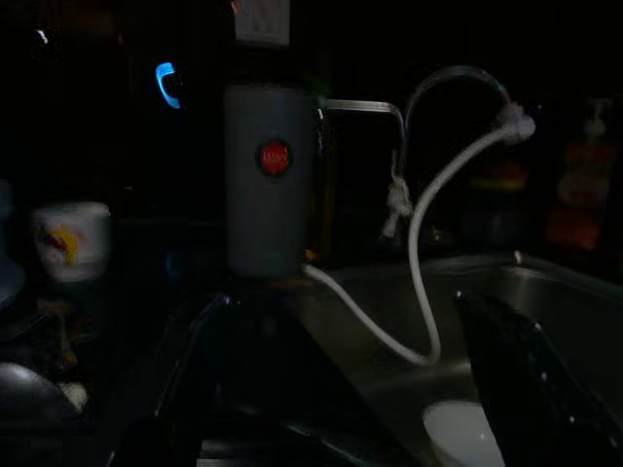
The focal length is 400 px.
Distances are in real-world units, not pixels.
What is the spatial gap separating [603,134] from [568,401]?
81.1cm

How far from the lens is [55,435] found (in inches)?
8.56

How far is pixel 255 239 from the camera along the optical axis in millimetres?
507

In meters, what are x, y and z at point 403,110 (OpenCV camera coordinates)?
(0.132, -0.180, 0.603)

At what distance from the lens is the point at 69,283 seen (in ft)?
1.509

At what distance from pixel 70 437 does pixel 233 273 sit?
0.316 metres

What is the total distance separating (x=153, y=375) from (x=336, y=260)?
548 millimetres

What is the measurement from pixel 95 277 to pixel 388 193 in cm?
44.0

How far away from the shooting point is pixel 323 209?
1.951 ft

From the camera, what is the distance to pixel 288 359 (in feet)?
1.117

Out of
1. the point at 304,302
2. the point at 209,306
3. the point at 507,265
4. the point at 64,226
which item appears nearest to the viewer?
the point at 209,306

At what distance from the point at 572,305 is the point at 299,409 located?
571mm

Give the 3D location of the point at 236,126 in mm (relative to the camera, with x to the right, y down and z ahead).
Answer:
(-98, -123, 478)

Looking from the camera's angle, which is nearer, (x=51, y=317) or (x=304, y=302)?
(x=51, y=317)

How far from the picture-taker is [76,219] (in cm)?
45.5

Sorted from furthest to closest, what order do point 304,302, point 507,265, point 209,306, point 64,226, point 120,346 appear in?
1. point 507,265
2. point 304,302
3. point 64,226
4. point 120,346
5. point 209,306

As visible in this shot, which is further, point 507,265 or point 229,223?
point 507,265

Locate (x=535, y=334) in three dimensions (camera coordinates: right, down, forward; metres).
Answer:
(0.045, 0.022, 0.081)

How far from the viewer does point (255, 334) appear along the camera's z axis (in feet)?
1.246

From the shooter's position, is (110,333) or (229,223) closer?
(110,333)

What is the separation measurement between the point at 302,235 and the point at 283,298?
89 mm

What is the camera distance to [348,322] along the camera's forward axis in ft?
1.906

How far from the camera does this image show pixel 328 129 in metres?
0.568
